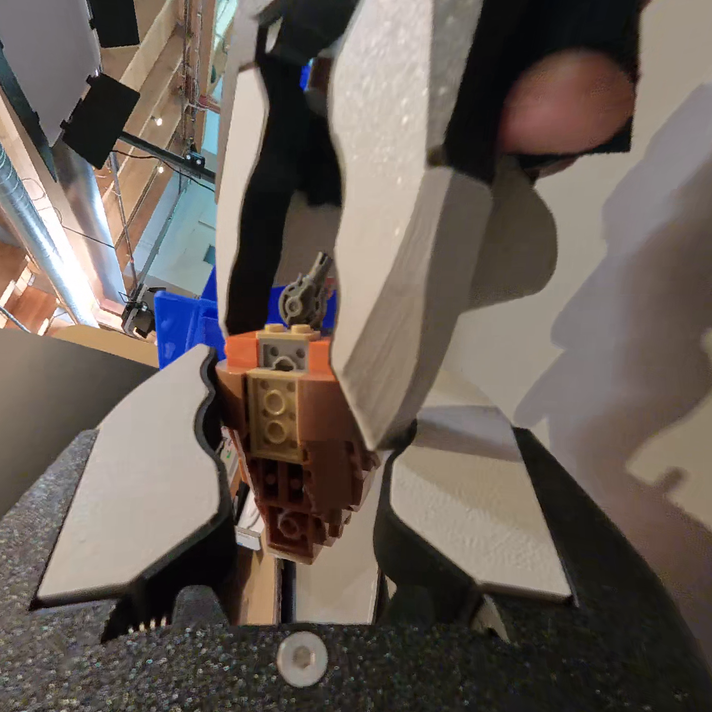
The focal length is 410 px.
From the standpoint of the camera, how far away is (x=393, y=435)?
92 mm

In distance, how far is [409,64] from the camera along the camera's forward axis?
7.3 centimetres

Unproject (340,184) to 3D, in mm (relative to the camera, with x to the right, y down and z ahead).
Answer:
(-8, -57, 143)

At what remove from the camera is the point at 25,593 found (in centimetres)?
5.3

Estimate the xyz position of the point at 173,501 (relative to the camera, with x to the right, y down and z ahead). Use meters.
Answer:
(-0.034, 0.026, 0.069)

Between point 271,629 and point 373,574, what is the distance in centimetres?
21.1

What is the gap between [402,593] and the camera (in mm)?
59

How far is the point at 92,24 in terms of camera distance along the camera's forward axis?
661 mm

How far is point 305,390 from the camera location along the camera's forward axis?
0.100 m

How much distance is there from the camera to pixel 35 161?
3.172m

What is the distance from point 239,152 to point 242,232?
2.4 cm

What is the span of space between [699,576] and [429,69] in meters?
0.138

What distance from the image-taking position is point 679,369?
146 millimetres

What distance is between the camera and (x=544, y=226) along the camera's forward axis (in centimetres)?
10.8

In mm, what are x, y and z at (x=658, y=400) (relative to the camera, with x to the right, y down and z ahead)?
(96, 15, 148)
